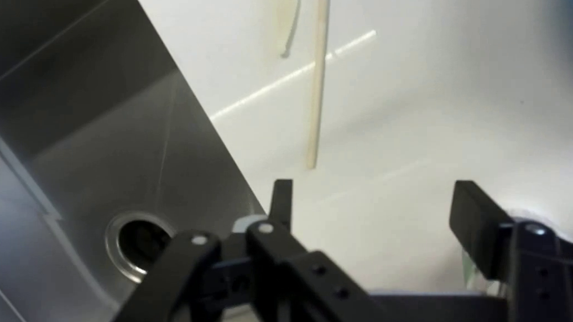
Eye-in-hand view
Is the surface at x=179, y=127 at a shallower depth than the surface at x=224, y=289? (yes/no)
no

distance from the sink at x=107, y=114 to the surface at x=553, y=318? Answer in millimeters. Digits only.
537

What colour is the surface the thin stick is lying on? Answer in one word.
White

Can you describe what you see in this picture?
My open black gripper is over a white surface with a thin pale wooden stick and another pale strip on it, next to a metal sink with a round drain.

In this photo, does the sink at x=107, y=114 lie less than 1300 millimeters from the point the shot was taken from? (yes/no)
yes

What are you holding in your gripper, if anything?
Nothing that I can see.

